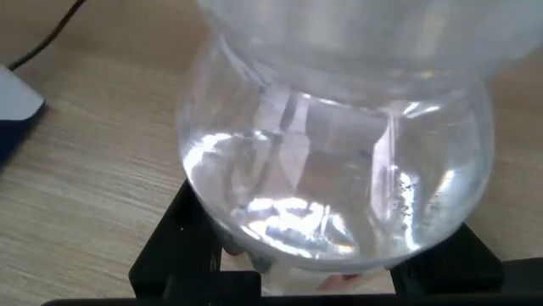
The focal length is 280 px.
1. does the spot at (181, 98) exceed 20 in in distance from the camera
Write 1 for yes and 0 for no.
0
